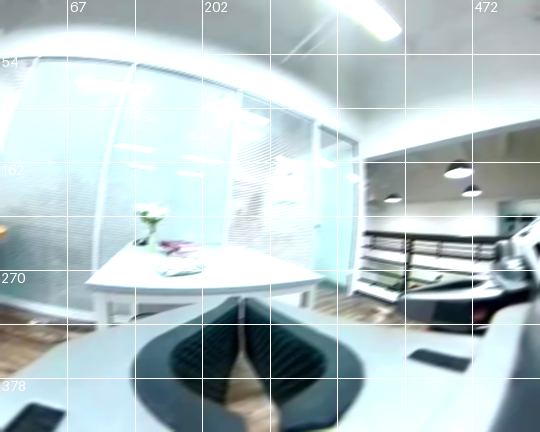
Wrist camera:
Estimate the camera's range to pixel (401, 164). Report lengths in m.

3.32

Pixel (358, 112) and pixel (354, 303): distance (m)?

3.06

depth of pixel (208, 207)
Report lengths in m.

1.64

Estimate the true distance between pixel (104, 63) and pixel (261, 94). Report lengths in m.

1.70

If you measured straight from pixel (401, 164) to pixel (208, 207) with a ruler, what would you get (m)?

3.69

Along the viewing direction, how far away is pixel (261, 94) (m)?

1.91

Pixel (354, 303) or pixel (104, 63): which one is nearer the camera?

pixel (104, 63)

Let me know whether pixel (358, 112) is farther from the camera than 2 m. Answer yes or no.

yes

